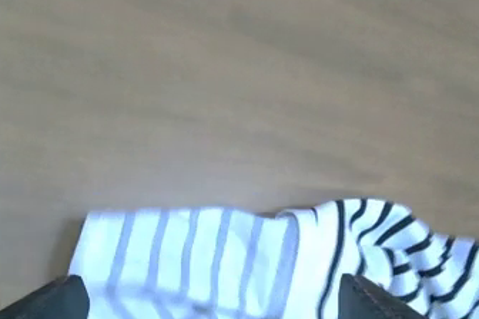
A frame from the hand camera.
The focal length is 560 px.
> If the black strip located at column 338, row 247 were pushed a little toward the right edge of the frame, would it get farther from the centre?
yes
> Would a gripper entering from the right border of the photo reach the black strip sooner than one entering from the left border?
yes
